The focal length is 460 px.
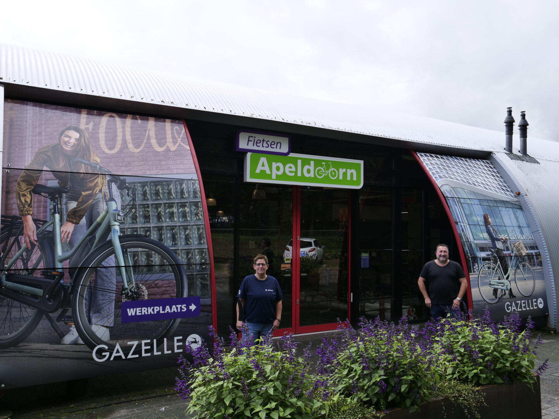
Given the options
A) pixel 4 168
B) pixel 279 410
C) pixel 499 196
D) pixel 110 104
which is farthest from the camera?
pixel 499 196

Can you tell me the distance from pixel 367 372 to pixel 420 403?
0.47 meters

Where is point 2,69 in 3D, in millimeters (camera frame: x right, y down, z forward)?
(-3075, -1554, 5133)

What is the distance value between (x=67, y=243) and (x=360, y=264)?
5.66 m

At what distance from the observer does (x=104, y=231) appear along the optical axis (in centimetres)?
540

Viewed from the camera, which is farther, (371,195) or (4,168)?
(371,195)

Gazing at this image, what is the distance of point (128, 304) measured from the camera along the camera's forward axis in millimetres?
5445

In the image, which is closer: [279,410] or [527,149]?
[279,410]

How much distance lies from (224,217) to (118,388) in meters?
3.07

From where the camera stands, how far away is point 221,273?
7621 millimetres

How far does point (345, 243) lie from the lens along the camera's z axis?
30.3ft

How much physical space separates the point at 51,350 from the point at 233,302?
10.4ft

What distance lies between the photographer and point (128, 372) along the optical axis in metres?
5.39

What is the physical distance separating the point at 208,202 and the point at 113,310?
263 cm

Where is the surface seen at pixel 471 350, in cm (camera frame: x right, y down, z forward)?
(172, 127, 415)

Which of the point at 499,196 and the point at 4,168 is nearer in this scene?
the point at 4,168

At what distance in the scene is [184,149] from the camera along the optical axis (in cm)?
614

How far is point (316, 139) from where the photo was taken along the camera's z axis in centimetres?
841

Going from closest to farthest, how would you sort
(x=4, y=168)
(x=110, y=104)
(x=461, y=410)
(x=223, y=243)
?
(x=461, y=410) < (x=4, y=168) < (x=110, y=104) < (x=223, y=243)

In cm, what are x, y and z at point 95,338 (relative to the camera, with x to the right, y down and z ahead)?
(-208, 146, 523)

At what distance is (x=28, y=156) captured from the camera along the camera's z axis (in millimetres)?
5055

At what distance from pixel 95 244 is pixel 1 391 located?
184 centimetres

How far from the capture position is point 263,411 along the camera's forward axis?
9.30ft
